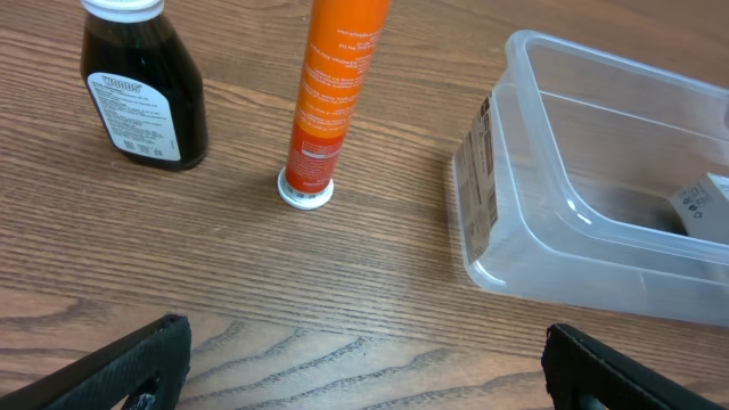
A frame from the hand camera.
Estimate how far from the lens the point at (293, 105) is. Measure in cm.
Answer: About 26.9 centimeters
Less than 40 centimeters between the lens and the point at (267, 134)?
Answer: Yes
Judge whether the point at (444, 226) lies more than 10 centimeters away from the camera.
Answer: Yes
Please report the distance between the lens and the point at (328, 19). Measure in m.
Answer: About 0.130 meters
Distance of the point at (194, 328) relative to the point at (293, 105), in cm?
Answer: About 16.4 centimeters
